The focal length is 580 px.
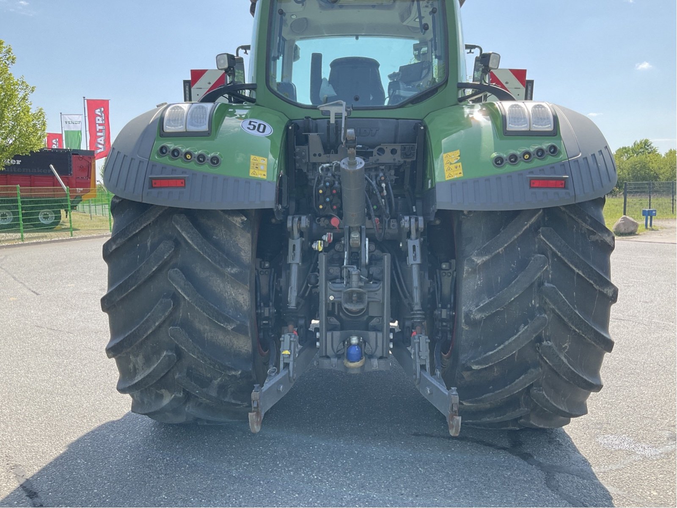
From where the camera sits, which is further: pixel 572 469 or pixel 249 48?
pixel 249 48

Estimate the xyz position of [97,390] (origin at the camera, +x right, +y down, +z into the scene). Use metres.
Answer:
(-1.78, 1.01, 4.27)

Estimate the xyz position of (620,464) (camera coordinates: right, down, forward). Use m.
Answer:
(1.49, 1.11, 3.05)

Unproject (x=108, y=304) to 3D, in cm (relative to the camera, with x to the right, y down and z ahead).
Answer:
(-117, 25, 293)

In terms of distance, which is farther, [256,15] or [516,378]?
[256,15]

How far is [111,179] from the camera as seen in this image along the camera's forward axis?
2898 mm

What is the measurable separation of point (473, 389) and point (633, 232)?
19.0 metres

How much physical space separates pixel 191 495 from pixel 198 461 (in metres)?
0.37

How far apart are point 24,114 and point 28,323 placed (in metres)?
16.8

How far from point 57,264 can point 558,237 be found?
38.3 feet

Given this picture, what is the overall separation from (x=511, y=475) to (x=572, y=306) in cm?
90

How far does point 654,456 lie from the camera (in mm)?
3146

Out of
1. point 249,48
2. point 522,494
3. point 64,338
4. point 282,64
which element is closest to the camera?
point 522,494

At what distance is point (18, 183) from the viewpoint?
21734 mm

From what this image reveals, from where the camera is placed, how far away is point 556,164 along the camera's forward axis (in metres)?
2.75

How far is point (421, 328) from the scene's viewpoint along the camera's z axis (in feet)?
10.1

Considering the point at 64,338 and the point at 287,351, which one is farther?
the point at 64,338

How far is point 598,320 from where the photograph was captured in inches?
113

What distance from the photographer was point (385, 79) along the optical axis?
12.6 feet

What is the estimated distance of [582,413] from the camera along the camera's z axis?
297 centimetres

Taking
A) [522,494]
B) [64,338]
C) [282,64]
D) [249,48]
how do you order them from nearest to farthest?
[522,494]
[282,64]
[249,48]
[64,338]

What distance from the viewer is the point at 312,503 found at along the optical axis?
2.63 metres

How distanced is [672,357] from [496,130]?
3.48 meters
